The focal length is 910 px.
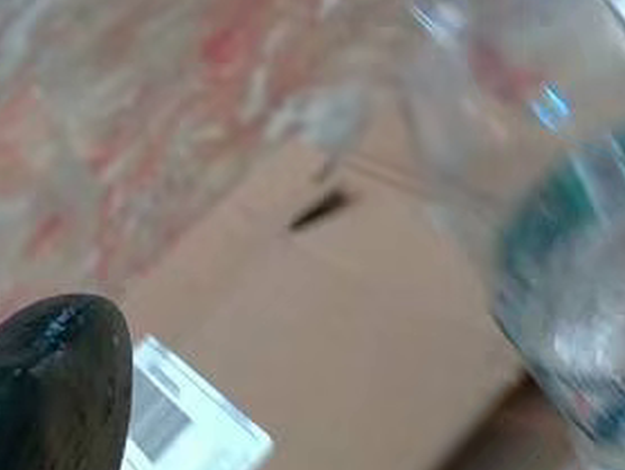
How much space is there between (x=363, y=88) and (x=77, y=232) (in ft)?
0.49

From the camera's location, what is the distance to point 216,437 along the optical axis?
0.780 feet

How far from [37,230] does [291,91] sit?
0.15 meters

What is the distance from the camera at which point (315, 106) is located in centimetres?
36.6

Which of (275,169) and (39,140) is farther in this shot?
(39,140)

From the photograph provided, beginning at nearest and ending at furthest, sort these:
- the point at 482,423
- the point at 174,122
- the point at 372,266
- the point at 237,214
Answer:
the point at 482,423 → the point at 372,266 → the point at 237,214 → the point at 174,122

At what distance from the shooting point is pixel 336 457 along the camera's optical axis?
0.21 metres

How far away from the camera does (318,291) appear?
0.26 m

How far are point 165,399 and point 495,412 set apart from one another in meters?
0.11

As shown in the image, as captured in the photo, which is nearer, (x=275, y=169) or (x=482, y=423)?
(x=482, y=423)

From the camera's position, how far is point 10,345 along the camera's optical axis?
0.08m

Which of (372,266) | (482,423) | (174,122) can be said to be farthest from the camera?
(174,122)

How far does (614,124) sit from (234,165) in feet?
0.89

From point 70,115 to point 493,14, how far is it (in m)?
0.47

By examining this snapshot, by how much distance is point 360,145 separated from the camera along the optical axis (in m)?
0.32

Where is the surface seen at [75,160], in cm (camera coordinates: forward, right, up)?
(48.6, -12.6, 3.8)

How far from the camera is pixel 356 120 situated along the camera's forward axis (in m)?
0.34

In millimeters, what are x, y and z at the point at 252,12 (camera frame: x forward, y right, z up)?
(488, -31, 116)

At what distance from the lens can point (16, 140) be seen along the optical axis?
0.58m

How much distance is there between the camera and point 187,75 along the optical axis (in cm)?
47.9

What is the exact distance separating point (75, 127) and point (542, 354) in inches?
16.93

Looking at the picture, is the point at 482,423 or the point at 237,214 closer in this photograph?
the point at 482,423

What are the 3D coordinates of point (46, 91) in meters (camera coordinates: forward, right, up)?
(0.621, -0.179, 0.095)
